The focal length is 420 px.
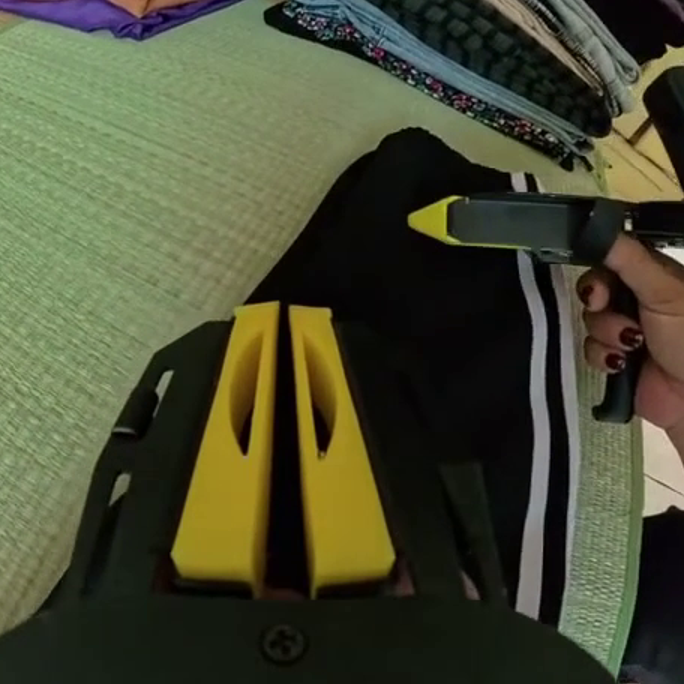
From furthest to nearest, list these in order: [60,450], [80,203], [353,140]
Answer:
1. [353,140]
2. [80,203]
3. [60,450]

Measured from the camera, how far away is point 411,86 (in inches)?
20.21

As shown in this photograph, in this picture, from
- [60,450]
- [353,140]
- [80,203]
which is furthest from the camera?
[353,140]

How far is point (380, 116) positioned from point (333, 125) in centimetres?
7.5

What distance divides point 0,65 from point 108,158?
22.7 centimetres

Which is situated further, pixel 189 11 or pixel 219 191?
pixel 189 11

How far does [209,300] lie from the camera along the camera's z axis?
0.263 meters

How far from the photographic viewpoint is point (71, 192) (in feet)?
0.861

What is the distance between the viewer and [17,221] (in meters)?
0.236

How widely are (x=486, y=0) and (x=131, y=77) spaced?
419 millimetres

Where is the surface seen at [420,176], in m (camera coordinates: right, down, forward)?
(0.067, -0.135, 0.333)

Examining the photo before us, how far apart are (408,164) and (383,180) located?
0.031 metres

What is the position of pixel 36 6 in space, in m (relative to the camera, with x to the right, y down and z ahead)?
(-0.364, -0.419, 0.331)

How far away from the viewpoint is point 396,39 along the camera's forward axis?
458mm

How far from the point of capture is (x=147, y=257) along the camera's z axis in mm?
262

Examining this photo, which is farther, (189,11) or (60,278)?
(189,11)

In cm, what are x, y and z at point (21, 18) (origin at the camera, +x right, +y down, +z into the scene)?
(-39.9, -42.0, 34.2)

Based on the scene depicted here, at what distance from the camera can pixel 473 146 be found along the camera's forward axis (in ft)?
1.577

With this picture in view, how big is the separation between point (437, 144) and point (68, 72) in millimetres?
379

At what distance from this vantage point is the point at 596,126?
1.554ft

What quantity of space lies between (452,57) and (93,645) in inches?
23.59

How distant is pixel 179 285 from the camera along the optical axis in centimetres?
26.1

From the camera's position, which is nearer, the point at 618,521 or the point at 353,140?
the point at 618,521
